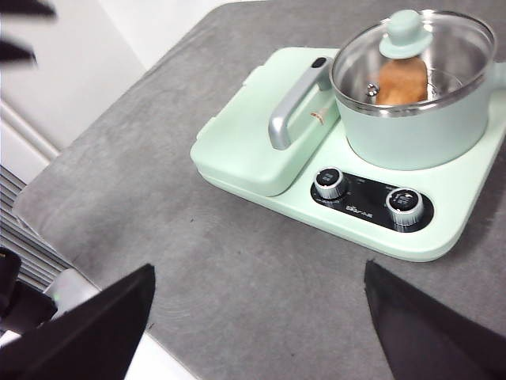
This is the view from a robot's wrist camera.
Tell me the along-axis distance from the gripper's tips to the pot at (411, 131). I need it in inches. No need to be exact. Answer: 9in or so.
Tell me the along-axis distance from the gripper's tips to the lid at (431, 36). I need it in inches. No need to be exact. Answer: 11in or so.
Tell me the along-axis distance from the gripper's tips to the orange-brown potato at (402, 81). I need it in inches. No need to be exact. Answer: 11in or so.
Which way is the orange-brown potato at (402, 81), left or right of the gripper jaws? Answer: My answer: right.
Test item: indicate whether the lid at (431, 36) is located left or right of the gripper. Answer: The lid at (431, 36)? right.
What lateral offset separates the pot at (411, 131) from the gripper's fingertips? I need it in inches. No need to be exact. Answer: Should be 6in right.
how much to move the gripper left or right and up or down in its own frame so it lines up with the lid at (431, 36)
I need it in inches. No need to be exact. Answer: Shift 6in right and 3in up.
